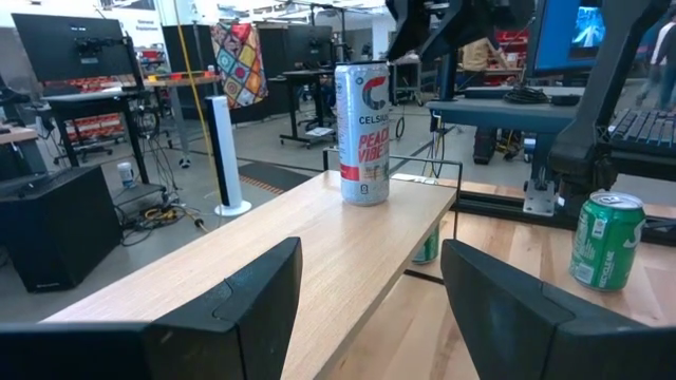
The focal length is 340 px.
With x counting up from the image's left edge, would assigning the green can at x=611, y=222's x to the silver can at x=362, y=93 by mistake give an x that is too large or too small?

too large

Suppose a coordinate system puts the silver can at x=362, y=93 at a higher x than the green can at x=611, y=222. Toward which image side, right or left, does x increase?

left

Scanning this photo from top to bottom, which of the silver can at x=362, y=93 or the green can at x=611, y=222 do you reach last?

the green can

